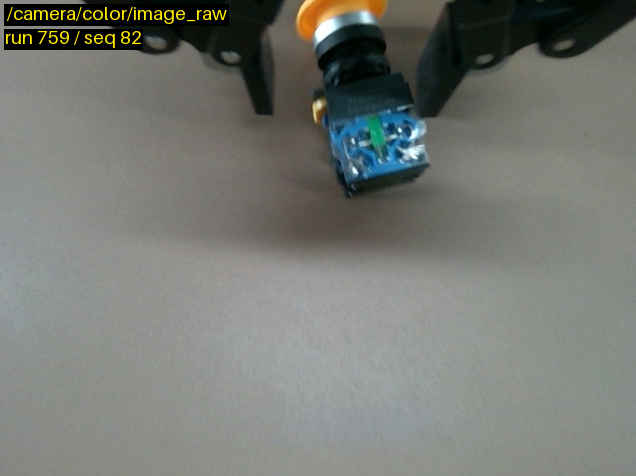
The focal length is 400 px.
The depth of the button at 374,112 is 15.0 cm.
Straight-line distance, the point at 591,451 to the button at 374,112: 15.8 cm.
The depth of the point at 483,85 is 17.9 cm.
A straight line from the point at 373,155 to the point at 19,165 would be 15.9 cm long.
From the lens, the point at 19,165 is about 18.0 cm away.
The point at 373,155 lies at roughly 14.9 cm from the camera.
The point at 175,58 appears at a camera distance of 18.5 cm.
